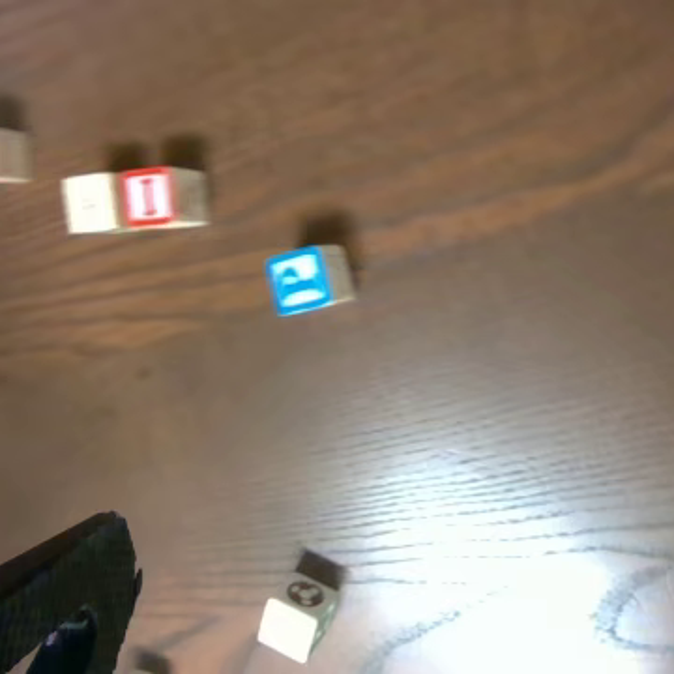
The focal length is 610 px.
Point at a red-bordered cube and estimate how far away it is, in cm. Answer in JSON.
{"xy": [161, 190], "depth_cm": 31.5}
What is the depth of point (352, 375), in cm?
33.4
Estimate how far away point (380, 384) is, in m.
0.330
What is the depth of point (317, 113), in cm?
31.7
